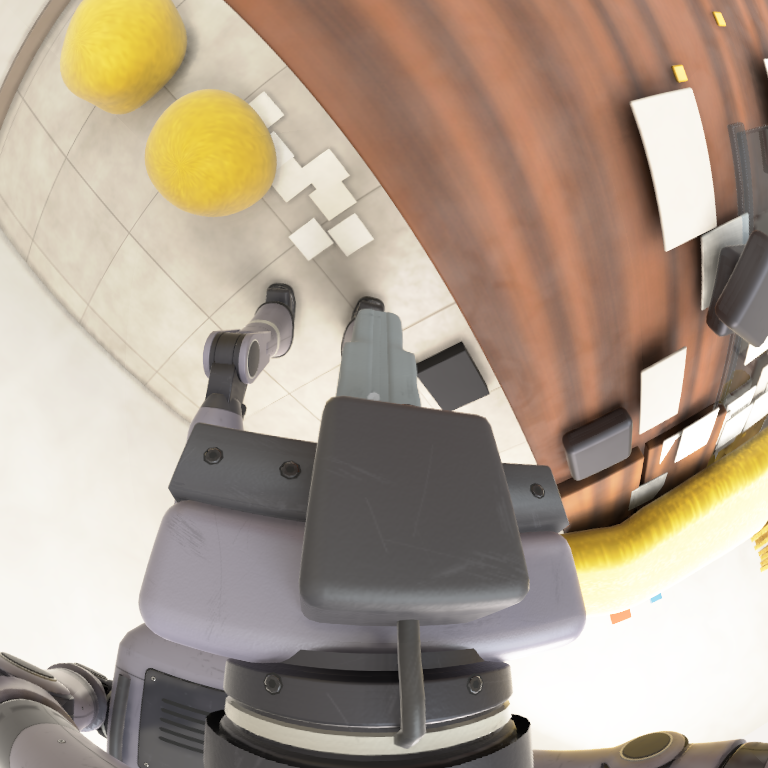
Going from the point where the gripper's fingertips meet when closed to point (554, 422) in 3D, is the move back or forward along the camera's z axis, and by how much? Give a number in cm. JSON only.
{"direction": "forward", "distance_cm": 12.1}

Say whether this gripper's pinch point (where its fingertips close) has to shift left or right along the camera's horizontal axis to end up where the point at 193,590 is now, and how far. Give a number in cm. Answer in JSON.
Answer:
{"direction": "left", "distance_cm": 2.8}

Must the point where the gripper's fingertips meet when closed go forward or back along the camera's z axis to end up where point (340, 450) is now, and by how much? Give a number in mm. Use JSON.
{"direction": "back", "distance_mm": 109}

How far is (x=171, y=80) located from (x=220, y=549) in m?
1.163

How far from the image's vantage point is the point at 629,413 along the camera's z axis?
27.4cm

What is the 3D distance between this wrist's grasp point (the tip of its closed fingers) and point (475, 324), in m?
0.085

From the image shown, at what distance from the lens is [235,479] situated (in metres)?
0.062

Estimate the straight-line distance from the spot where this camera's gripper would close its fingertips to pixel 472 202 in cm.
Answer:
9.2

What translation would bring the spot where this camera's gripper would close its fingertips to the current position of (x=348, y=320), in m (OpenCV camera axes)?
(-0.115, -0.191, 0.939)

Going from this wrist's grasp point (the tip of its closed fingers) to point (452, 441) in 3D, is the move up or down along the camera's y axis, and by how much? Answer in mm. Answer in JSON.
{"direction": "down", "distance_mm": 33}

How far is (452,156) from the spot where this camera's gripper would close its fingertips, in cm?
10.4

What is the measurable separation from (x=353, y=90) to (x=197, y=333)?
47.74 inches

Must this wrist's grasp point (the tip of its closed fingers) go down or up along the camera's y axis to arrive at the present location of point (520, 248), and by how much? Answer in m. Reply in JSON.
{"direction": "up", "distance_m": 0.057}

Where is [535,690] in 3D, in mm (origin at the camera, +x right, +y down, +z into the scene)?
(1312, 2655, 1749)

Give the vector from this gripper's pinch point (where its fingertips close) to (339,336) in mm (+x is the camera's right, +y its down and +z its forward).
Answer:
(-151, -143, 981)

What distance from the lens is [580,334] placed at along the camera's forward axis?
0.213 m

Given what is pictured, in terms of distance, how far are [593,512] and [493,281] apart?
0.395m

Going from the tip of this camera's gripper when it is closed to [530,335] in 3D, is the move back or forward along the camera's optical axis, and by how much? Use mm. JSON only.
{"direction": "forward", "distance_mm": 58}

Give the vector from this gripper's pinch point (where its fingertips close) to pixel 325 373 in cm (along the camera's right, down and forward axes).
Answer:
(-21.9, -1.7, 109.2)

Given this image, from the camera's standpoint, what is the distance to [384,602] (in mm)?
33
